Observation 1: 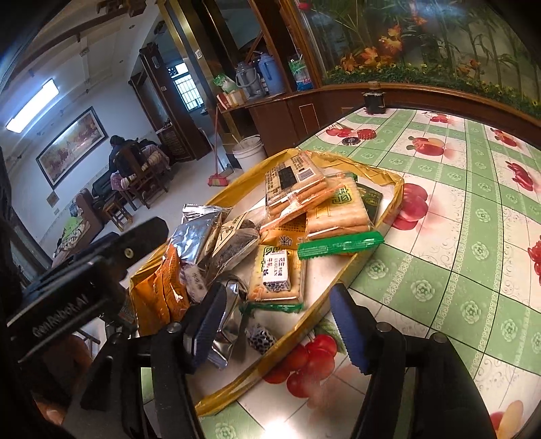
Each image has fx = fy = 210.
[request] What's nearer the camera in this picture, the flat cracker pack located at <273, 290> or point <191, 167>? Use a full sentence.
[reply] Looking at the flat cracker pack located at <273, 290> and point <191, 167>, the camera sits closer to the flat cracker pack located at <273, 290>.
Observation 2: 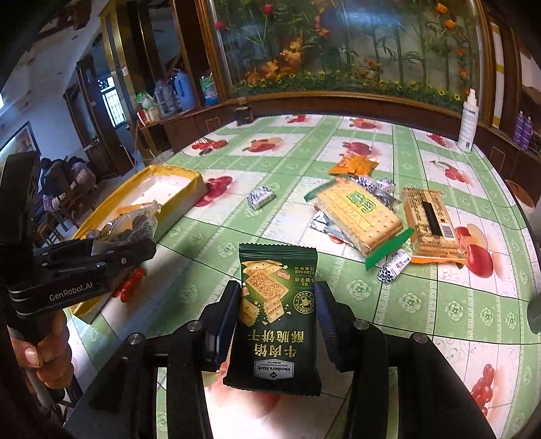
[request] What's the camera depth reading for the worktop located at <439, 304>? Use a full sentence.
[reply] The distance between the lens and the worktop located at <439, 304> is 14.1 cm.
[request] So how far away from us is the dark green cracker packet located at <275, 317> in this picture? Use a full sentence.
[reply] The dark green cracker packet located at <275, 317> is at a depth of 10.3 cm.
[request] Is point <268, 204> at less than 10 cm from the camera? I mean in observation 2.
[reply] no
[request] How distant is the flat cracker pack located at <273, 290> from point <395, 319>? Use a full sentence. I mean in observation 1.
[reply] The estimated distance from the flat cracker pack located at <273, 290> to point <395, 319> is 10.1 cm.
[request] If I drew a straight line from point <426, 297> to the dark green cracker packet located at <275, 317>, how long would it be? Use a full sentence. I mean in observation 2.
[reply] A string stretched from point <426, 297> to the dark green cracker packet located at <275, 317> would measure 14.8 cm.
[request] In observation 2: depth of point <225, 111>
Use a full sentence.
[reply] The camera sees point <225, 111> at a depth of 132.6 cm.
